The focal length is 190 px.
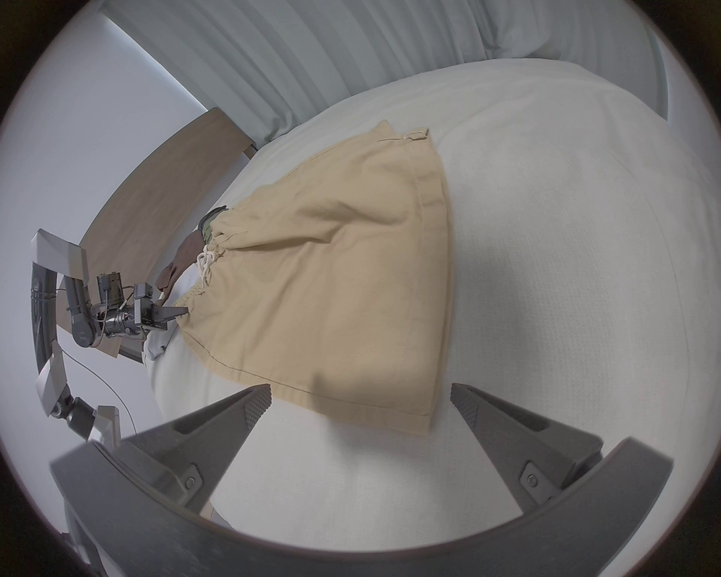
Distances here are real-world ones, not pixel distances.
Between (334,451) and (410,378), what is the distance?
0.072 m

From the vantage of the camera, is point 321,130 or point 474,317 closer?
point 474,317

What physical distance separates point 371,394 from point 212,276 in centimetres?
37.2

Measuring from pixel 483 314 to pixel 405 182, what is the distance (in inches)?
4.77

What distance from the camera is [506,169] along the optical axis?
0.133 m

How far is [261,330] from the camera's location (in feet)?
0.600

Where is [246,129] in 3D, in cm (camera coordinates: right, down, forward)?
(-74.7, -104.8, 93.9)

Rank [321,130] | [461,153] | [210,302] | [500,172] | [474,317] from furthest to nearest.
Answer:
1. [321,130]
2. [210,302]
3. [461,153]
4. [500,172]
5. [474,317]

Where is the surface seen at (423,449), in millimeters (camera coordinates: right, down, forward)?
(35, 88, 86)

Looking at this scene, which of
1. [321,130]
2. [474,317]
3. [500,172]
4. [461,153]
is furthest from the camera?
[321,130]

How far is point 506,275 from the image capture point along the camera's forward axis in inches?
4.10

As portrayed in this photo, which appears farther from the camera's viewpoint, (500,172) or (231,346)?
(231,346)

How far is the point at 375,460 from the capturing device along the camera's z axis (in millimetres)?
93

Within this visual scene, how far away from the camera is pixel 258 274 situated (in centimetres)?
21.9

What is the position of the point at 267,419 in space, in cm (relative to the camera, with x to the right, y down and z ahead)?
(-7.9, 11.1, 13.9)

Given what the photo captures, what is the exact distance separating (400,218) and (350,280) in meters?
0.070

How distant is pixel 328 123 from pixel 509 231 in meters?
0.745

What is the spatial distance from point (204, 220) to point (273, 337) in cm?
58.8

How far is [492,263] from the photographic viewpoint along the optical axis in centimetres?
11.1

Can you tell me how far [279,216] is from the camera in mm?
203

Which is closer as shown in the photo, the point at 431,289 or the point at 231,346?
the point at 431,289

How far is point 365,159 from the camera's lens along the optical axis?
16.1cm

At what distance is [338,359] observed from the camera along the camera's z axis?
5.02 inches
